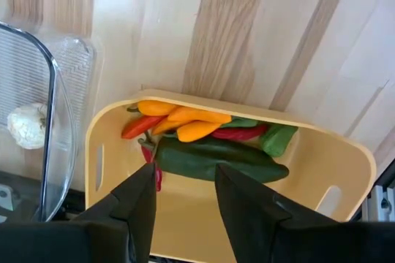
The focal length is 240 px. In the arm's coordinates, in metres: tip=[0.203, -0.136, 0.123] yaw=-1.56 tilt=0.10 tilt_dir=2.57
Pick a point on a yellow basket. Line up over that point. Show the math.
Yellow basket: pixel (337, 158)
Spot straight below the gripper: (183, 104)
Gap right in the image ≈ 0.122 m
Gap up in the image ≈ -0.032 m
Image right, in the arm's axes = (cos(yaw), sin(yaw)) = (cos(-1.56), sin(-1.56)) = (0.011, -1.000)
Image up, in the arm's axes = (-sin(yaw), cos(yaw)) = (1.000, 0.011)
Move = gap right × image right + gap up × image up = 0.122 × (0.011, -1.000) + (-0.032) × (1.000, 0.011) = (-0.031, -0.122) m
Target = tip + move = (0.203, -0.136) + (-0.031, -0.122) = (0.172, -0.258) m
Length of the move = √((-0.031)² + (-0.122)²) = 0.126 m
Lined up before moving (within 0.02 m)? 0.126 ≥ 0.02, so no
